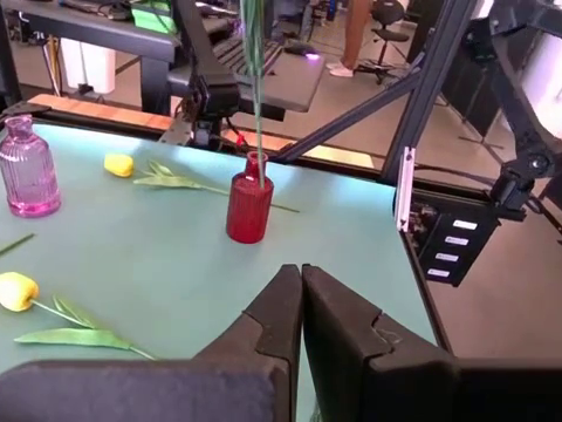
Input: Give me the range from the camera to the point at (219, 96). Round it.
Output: It's about 0.63 meters away.
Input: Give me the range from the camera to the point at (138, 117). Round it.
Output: It's about 0.81 meters away.
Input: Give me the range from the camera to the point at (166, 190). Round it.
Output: It's about 0.61 meters away.
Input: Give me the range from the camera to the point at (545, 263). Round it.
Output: It's about 2.09 meters away.
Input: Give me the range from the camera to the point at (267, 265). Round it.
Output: It's about 0.51 meters away.
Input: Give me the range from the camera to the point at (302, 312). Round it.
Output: It's about 0.09 meters away.
